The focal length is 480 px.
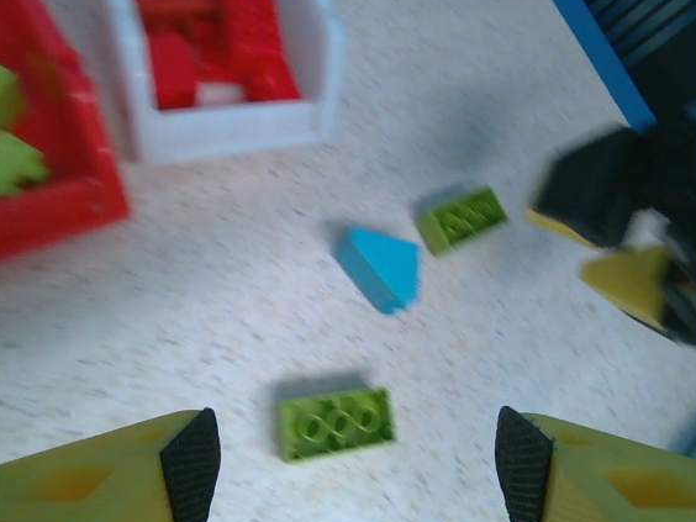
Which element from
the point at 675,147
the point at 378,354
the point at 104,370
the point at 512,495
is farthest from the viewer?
the point at 378,354

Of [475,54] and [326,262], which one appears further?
[475,54]

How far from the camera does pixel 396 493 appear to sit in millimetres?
285

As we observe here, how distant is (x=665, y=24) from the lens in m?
0.496

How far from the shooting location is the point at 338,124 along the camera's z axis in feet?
1.159

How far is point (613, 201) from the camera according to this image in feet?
0.724

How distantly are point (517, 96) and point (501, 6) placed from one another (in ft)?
0.354

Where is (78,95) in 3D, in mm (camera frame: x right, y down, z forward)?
(-117, -72, 207)

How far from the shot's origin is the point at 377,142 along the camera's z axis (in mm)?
362

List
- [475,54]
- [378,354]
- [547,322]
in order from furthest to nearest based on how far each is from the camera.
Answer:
[475,54], [547,322], [378,354]

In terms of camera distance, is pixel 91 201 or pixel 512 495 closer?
pixel 512 495

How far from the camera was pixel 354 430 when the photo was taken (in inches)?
10.57

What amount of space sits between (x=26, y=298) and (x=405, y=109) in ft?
0.945

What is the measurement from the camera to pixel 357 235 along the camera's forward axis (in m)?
0.294

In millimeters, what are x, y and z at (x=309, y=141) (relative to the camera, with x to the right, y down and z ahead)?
(-24, -75, 302)

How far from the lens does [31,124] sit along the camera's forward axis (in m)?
0.266

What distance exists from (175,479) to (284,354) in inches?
8.47

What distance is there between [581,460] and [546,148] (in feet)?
1.365

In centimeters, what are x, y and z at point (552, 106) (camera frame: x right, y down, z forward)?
(19.6, -14.8, 45.7)

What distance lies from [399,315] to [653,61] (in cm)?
44.0

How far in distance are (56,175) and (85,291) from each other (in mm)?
65

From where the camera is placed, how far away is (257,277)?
294 mm

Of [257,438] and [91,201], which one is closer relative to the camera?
[91,201]
